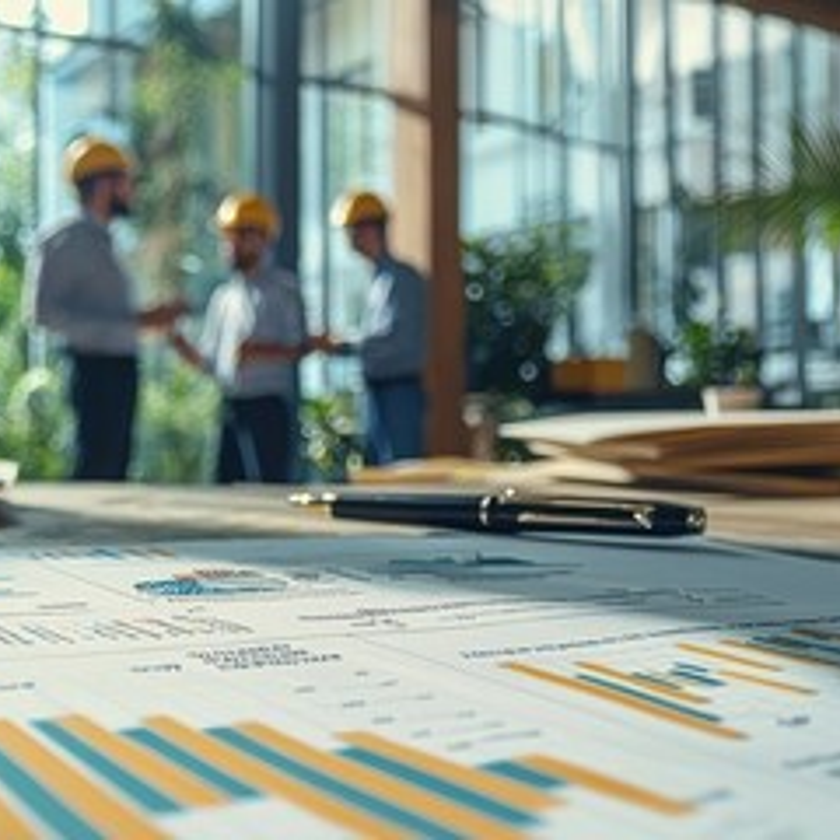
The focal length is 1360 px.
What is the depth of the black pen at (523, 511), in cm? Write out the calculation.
Edges: (297, 506), (706, 516)
Actual span parallel to the image plane ≈ 19.3 cm
Span in pixels = √((706 - 297)² + (516 - 506)²) = 409 px
Depth = focal length × actual span / span in pixels = 1360 × 19.3 / 409 = 64.2 cm
